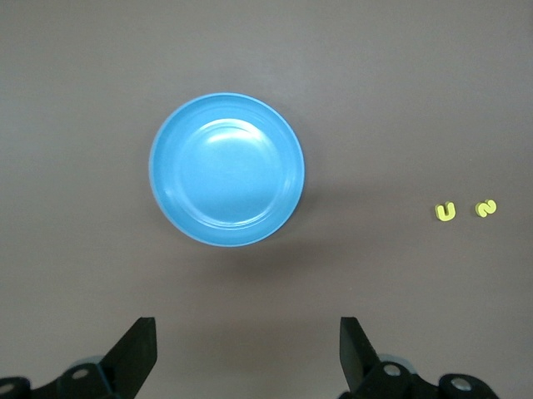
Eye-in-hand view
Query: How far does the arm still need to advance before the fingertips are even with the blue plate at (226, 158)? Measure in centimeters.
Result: 27.2 centimeters.
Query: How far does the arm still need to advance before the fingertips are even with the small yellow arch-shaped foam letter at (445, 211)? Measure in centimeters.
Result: 28.6 centimeters.
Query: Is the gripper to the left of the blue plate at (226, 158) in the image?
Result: No.
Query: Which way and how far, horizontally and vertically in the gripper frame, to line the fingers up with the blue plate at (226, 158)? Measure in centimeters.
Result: Left 4.6 centimeters, up 9.8 centimeters.
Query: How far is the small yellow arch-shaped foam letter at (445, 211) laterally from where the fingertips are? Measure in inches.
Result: Right 10.0 inches.
